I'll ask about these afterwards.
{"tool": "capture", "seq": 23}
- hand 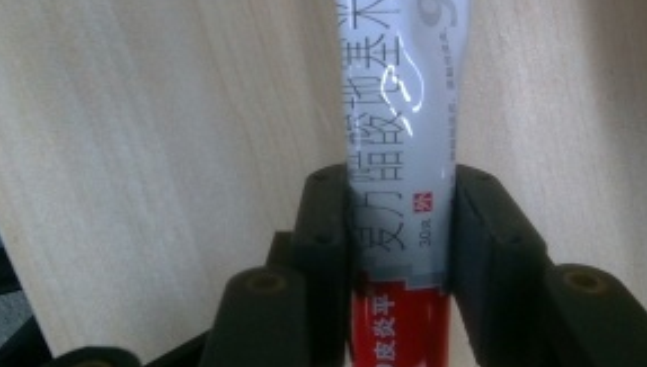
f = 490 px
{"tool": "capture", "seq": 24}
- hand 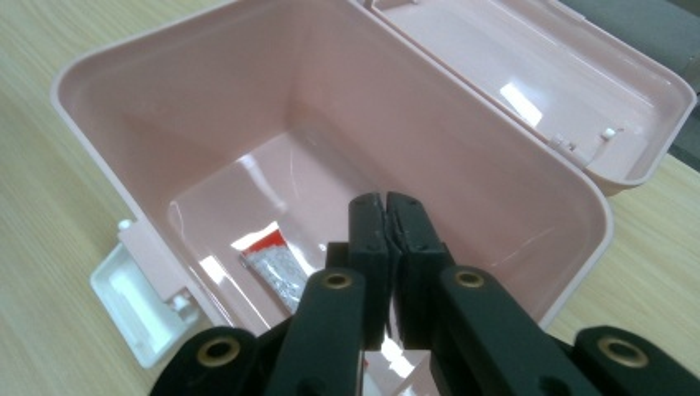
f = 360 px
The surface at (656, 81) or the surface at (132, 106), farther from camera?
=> The surface at (656, 81).
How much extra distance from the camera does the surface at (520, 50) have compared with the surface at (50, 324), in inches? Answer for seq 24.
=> 2.0 inches.
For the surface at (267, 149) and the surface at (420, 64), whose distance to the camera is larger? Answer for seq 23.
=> The surface at (267, 149).
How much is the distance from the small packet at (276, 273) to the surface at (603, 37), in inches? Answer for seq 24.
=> 11.5 inches.
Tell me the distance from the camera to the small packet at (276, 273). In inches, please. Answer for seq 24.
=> 9.8 inches.
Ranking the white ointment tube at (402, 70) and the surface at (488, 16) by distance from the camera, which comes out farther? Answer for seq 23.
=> The surface at (488, 16).
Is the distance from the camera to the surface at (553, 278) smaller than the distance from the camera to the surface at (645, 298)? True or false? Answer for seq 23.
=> True.
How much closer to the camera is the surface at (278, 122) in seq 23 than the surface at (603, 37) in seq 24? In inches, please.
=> 5.3 inches.
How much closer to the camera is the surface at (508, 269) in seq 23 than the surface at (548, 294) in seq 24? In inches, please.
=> 3.3 inches.
